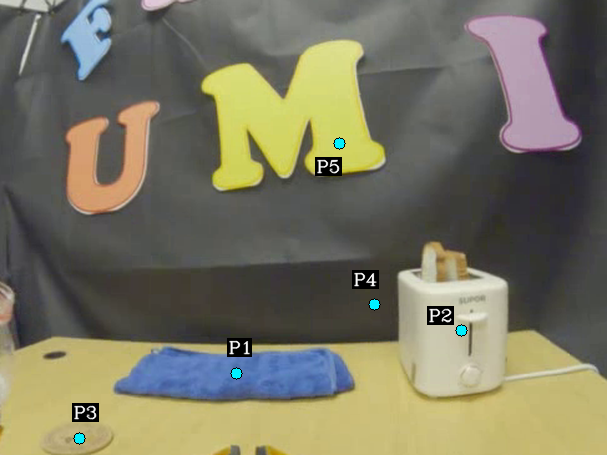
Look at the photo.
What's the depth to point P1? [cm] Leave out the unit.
57.6
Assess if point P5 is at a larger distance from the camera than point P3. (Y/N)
Y
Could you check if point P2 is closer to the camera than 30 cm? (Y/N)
N
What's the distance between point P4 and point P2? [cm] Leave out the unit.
32.0
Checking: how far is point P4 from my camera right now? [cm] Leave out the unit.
78.5
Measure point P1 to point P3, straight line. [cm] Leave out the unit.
26.5
